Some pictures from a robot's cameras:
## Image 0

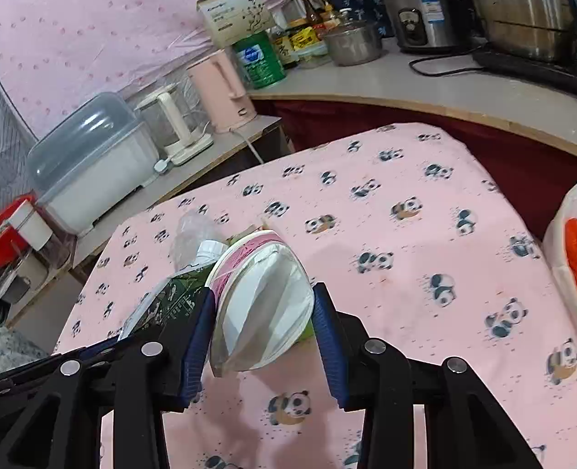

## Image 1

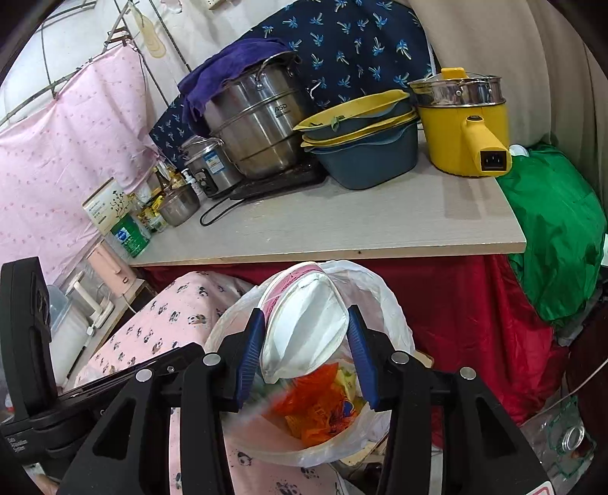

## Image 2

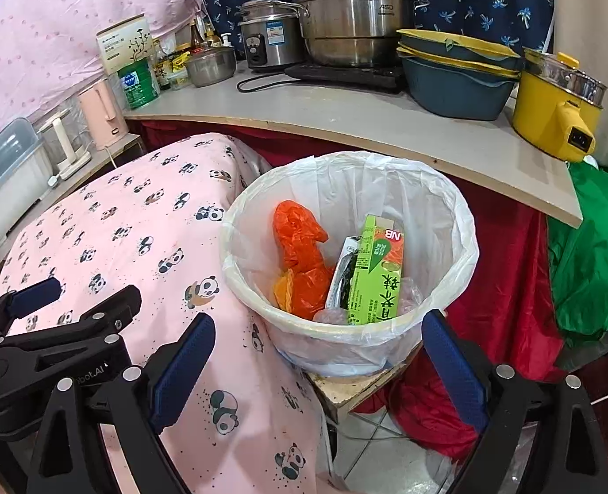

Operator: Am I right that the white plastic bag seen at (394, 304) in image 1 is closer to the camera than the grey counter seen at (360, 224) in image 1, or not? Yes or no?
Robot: yes
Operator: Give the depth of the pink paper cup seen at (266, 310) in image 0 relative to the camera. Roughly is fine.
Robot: 5 inches
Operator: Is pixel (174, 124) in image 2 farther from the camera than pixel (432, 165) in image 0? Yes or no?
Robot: yes
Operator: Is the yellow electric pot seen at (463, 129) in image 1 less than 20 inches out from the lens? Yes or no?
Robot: yes
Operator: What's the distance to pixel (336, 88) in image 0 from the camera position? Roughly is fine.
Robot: 23 inches
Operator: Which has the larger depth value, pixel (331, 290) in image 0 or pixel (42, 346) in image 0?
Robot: pixel (42, 346) in image 0
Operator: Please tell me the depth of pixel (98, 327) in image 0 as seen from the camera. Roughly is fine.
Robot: 13 inches
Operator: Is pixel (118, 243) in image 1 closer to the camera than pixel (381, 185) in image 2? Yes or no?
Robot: no
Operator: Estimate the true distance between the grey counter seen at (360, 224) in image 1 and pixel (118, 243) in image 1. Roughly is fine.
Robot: 43 inches
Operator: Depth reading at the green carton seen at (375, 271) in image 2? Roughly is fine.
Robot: 12 inches
